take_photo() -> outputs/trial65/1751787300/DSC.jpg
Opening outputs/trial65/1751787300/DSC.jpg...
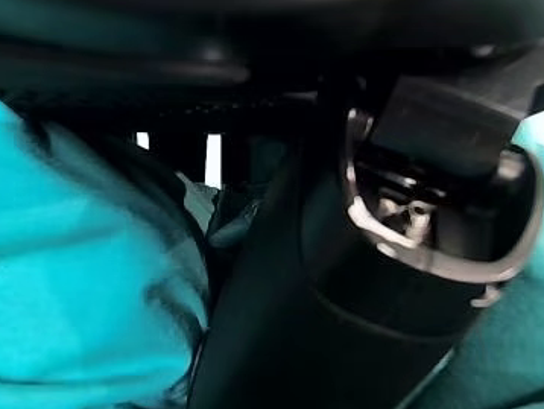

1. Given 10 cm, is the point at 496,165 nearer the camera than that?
Yes.
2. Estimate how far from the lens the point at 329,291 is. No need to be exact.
6 cm.
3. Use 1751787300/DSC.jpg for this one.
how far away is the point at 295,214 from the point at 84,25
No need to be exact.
About 4 cm, straight-line.
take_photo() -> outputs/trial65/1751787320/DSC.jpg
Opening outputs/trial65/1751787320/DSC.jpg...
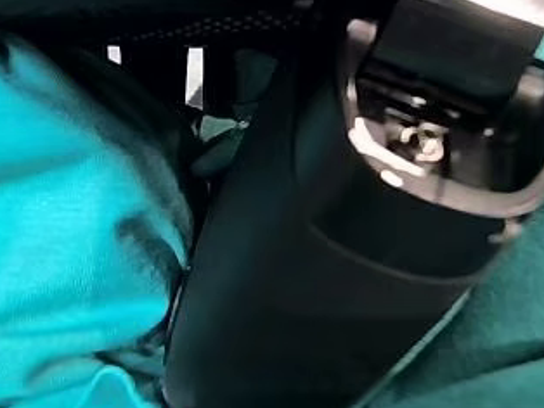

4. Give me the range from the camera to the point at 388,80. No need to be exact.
The camera is 6 cm from the point at 388,80.
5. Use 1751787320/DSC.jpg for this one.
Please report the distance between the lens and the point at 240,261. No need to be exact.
Its depth is about 8 cm.
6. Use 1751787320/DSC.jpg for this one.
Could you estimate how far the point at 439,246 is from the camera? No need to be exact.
It's roughly 6 cm from the lens.
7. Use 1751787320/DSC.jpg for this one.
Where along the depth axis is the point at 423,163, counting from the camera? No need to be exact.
The camera is 6 cm from the point at 423,163.
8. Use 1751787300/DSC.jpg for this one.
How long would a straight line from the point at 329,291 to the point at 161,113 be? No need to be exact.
Around 4 cm.
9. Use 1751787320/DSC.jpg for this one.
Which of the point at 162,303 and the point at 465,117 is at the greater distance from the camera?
That's the point at 162,303.
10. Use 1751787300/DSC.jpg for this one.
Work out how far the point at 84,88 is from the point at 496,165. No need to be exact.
Close to 6 cm.
